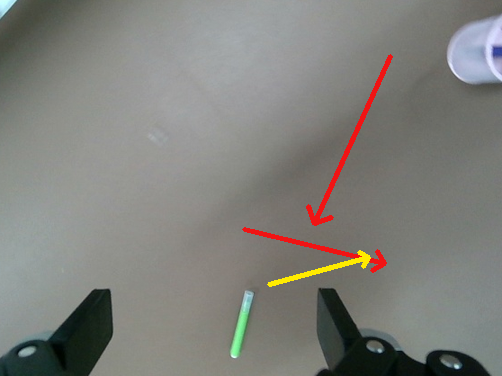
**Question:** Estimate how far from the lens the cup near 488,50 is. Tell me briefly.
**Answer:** 415 mm, roughly.

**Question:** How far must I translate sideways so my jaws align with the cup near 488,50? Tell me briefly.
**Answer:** 312 mm right, approximately.

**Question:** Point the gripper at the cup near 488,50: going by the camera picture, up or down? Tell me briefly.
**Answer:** Up in the wrist-cam view.

